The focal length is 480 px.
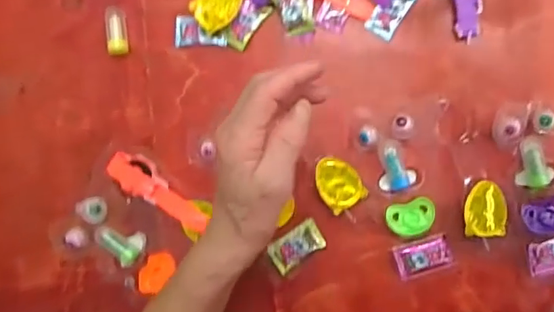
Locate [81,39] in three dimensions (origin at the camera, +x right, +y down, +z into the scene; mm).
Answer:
(-205, -122, 522)

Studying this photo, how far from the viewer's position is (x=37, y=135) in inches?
20.65

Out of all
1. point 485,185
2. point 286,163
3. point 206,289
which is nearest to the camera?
point 286,163

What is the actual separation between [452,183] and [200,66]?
0.285 m

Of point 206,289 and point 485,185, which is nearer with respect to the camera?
point 206,289

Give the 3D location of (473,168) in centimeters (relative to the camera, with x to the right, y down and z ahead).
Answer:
(19.3, 1.3, 45.2)

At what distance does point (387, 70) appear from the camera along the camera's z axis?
0.473 metres

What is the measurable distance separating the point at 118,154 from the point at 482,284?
385 mm

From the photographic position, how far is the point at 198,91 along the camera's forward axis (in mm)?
504

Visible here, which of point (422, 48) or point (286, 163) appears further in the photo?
point (422, 48)

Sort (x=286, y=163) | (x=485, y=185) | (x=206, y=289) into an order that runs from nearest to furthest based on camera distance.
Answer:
1. (x=286, y=163)
2. (x=206, y=289)
3. (x=485, y=185)

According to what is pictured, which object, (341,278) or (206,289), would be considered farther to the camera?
(341,278)

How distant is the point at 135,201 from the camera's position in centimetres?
50.9

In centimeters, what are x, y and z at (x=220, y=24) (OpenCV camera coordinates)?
(-5.6, -13.2, 48.5)

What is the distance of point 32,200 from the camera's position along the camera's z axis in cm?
52.2

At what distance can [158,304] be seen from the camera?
361 millimetres

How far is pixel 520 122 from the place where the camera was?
430 millimetres

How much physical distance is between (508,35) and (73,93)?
1.499ft

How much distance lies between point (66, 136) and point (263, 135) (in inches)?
11.91

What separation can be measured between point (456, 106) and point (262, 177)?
0.251 metres

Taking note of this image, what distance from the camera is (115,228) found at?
1.663ft

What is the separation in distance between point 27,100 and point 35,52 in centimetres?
5.1

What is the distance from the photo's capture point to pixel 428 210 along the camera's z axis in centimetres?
45.1
